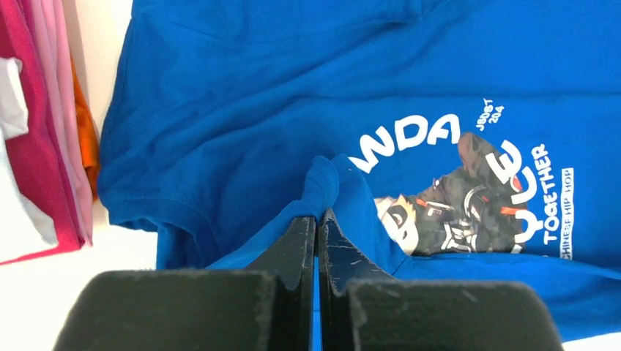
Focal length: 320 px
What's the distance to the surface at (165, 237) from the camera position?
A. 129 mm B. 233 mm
B.

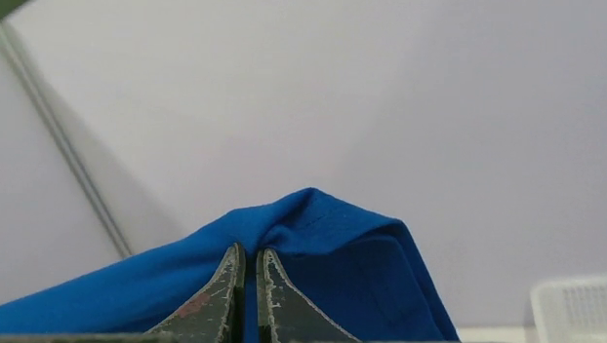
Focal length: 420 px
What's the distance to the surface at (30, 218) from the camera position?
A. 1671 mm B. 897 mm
B.

